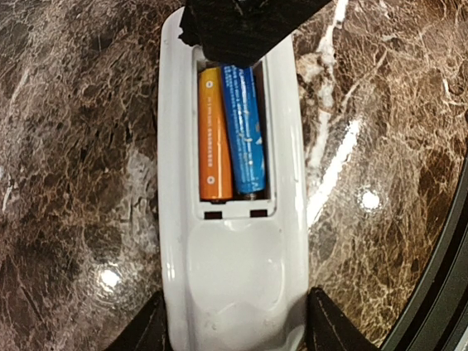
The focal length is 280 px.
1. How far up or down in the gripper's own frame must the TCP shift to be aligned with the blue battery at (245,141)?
up 5.5 cm
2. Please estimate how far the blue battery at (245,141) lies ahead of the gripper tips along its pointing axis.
1.8 cm
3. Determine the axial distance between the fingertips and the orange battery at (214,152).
1.6 cm
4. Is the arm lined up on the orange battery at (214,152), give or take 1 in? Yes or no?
no
